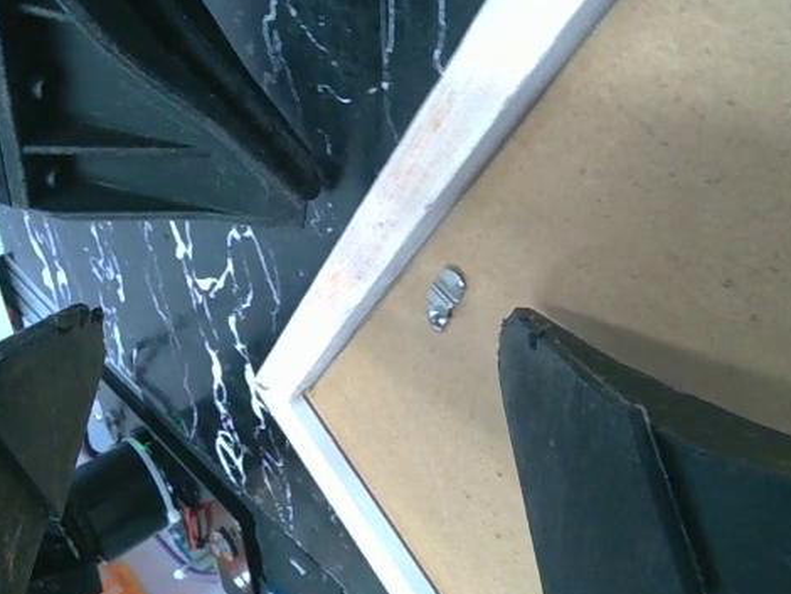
Measured left/right from the fingertips, the small metal clip seen at (x=448, y=291) sits 3.7 cm right.
For alignment with the plain brown backing board seen at (x=754, y=202), the direction of travel is right.
The forward offset of the small metal clip seen at (x=448, y=291) from the gripper's fingertips along the gripper's pointing direction is 2.4 cm.
